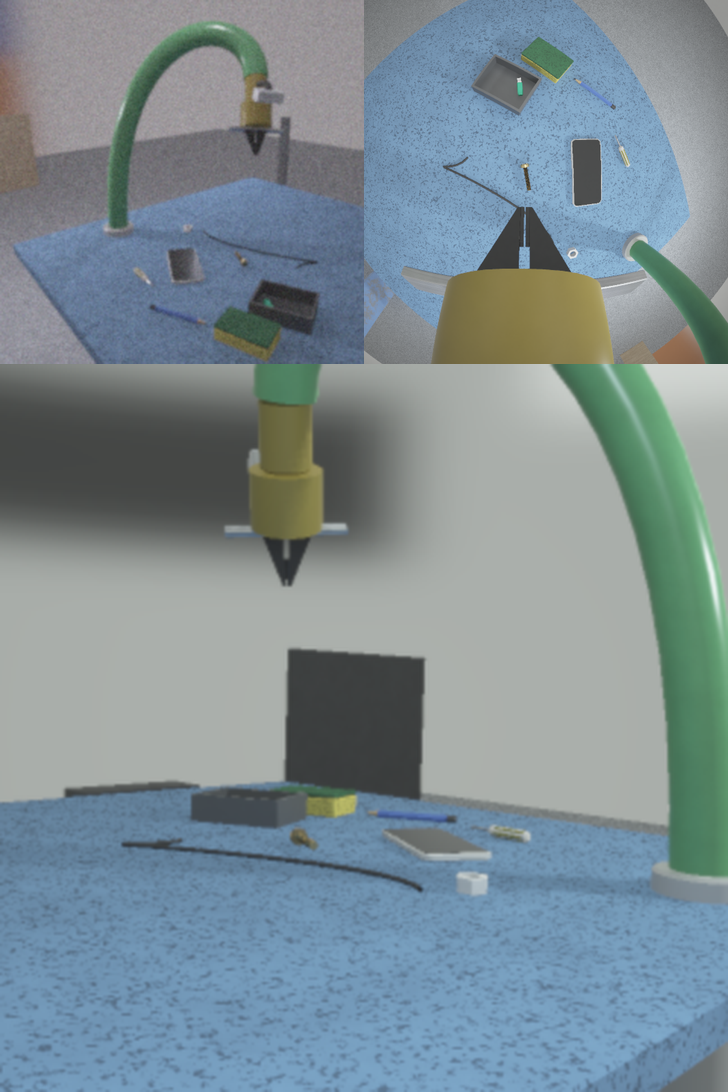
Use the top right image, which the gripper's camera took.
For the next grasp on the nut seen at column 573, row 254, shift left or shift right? right
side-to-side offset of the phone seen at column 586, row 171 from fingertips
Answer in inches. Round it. right 5 inches
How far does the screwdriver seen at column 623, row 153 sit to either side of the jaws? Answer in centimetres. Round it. right 24 centimetres
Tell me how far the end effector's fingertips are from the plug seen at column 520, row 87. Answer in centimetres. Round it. ~32 centimetres
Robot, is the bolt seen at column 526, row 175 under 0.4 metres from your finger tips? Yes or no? yes
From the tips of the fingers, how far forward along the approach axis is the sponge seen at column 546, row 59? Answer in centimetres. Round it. ~34 centimetres
